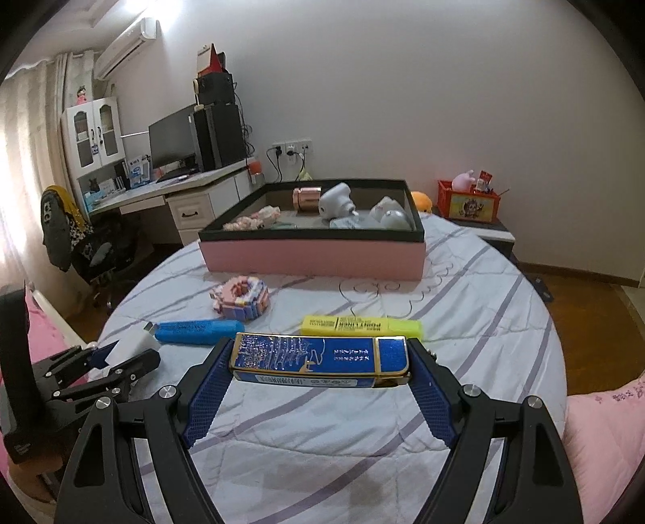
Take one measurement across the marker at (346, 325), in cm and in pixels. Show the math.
True size ≈ 10.3 cm
Opposite edges: (300, 324), (422, 329)
Apparent size = sqrt((422 - 300)^2 + (329 - 324)^2) = 122 px
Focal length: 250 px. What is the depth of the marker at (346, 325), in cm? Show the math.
Distance = focal length * true size / apparent size = 250 * 10.3 / 122 = 21.1 cm
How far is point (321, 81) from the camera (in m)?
1.061
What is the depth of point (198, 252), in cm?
37.2
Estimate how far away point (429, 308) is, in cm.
22.0
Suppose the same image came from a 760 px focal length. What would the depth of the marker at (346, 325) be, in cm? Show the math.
Distance = focal length * true size / apparent size = 760 * 10.3 / 122 = 64.2 cm
